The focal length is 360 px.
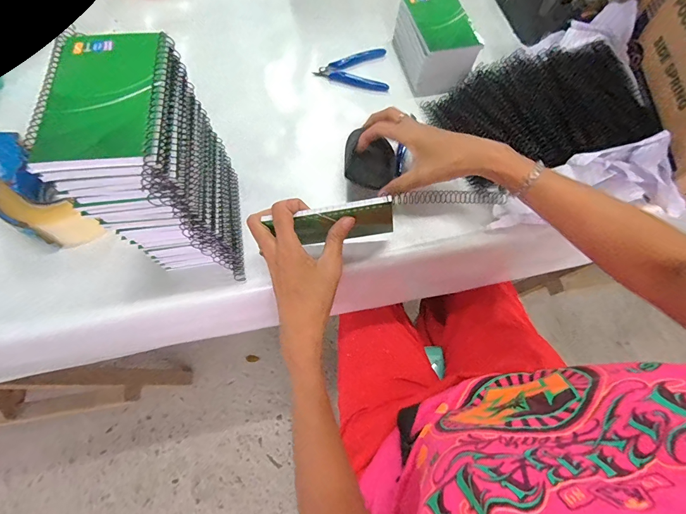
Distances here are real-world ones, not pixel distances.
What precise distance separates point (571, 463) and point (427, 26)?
540 millimetres

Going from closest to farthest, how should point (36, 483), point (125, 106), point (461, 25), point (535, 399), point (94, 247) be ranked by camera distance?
1. point (125, 106)
2. point (535, 399)
3. point (94, 247)
4. point (461, 25)
5. point (36, 483)

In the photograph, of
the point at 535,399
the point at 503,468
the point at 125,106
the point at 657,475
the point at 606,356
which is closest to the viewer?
the point at 657,475

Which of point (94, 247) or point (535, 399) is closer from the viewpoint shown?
point (535, 399)

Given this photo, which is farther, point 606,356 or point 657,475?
point 606,356

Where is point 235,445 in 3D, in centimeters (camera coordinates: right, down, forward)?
(-30.7, 53.8, 101.2)

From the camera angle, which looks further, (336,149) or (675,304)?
(336,149)

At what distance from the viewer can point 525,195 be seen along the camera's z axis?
380 millimetres

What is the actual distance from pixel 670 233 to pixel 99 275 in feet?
1.951

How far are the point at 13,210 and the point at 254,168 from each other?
26.7cm

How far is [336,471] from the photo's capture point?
31.6 cm

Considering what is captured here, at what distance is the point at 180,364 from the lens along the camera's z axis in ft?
3.461

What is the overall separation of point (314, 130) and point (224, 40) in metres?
0.236

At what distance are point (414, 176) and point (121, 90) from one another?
286mm

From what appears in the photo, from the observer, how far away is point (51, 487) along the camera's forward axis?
37.43 inches

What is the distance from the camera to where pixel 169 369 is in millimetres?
1023

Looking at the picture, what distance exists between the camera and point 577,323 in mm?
1133

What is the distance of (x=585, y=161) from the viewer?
1.416 ft

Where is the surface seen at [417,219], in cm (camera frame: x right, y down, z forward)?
(9.6, -4.7, 45.5)

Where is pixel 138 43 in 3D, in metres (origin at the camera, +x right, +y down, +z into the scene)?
(-0.167, -0.174, 0.289)

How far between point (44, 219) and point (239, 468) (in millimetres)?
868

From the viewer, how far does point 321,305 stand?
1.111ft

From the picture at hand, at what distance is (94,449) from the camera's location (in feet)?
3.237
